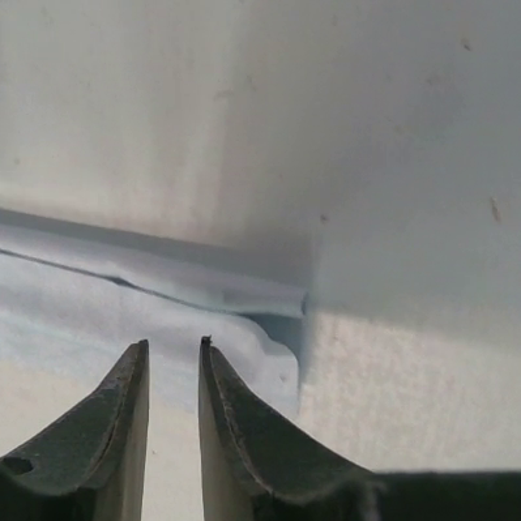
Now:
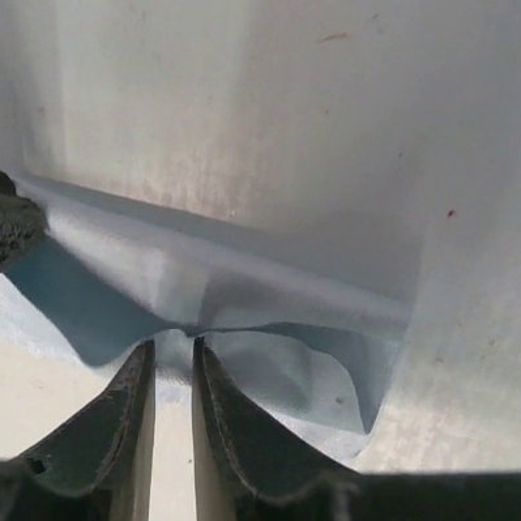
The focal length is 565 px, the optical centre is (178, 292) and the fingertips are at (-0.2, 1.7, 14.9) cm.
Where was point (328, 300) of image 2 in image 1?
[247, 293]
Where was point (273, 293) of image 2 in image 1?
[204, 292]
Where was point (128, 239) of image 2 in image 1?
[88, 256]
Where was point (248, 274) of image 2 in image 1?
[183, 279]
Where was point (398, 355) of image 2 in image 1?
[308, 332]
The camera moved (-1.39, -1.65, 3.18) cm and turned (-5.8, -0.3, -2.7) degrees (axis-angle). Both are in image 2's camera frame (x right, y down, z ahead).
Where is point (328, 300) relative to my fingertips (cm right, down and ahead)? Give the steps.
Match in image 1: (247, 293)
Lens distortion: small
With the camera's turn undone = (247, 293) rotated by (5.8, 0.3, 2.7) degrees = (252, 239)
Shift in x = 252 - 328 = -76 px
Pixels from centre = 252 - 178 = 74 px
Depth = (focal length * move right - pixels from centre * move ahead) / shift = (565 * (-1.39) - 74 * 3.18) / (-76) = (-785.35 - 235.32) / (-76) = -1020.67 / (-76) = 13.4 cm
Right of the camera = (x - centre x) * depth / focal length = (328 - 178) * 13.4 / 565 = 3.6 cm
Down from the camera = (y - centre y) * depth / focal length = (300 - 292) * 13.4 / 565 = 0.2 cm
Offset = (right, down, depth) - fingertips = (3.6, 0.2, 13.4) - (-0.2, 1.7, 14.9) = (3.8, -1.5, -1.5) cm
Is that point where the fingertips would close? no
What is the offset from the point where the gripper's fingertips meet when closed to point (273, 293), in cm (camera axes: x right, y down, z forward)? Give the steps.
Match in image 1: (204, 292)
Lens distortion: small
With the camera's turn undone = (204, 292) rotated by (5.8, 0.3, 2.7) degrees = (208, 236)
Shift in x = 208 - 273 = -65 px
Pixels from centre = 208 - 178 = 30 px
Depth = (focal length * move right - pixels from centre * move ahead) / shift = (565 * (-1.39) - 30 * 3.18) / (-65) = (-785.35 - 95.4) / (-65) = -880.75 / (-65) = 13.6 cm
Right of the camera = (x - centre x) * depth / focal length = (273 - 178) * 13.6 / 565 = 2.3 cm
Down from the camera = (y - centre y) * depth / focal length = (293 - 292) * 13.6 / 565 = 0.0 cm
Offset = (right, down, depth) - fingertips = (2.3, 0.0, 13.6) - (-0.2, 1.7, 14.9) = (2.5, -1.7, -1.3) cm
Is that point where the fingertips would close? no
